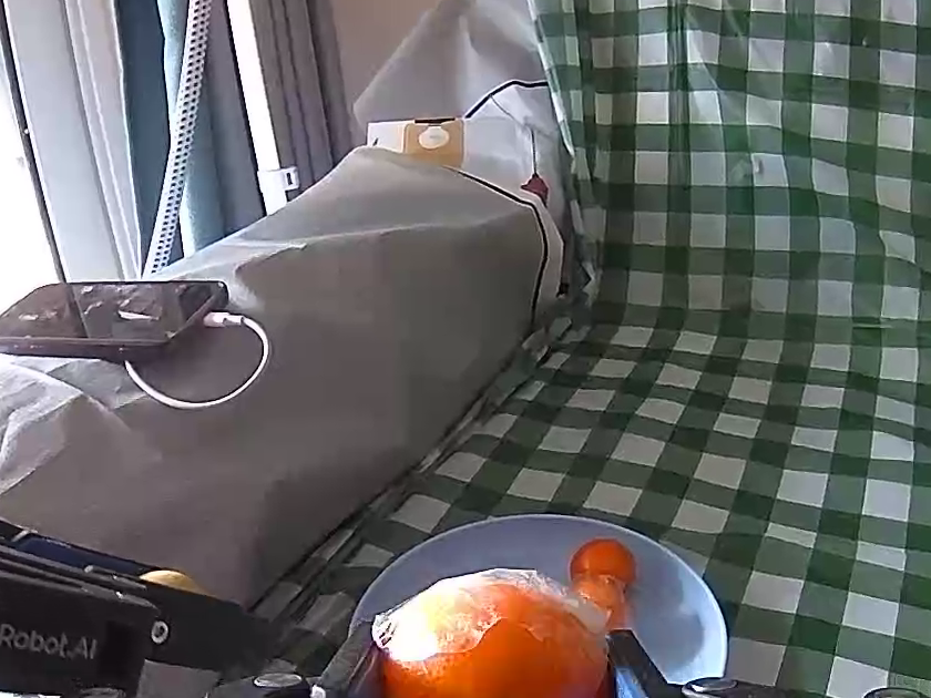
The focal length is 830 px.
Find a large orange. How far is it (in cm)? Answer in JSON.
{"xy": [492, 660], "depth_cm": 11.9}
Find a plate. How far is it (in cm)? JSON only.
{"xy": [676, 616], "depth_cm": 44.1}
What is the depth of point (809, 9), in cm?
61.8
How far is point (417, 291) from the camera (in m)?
0.556
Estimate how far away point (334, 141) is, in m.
1.132
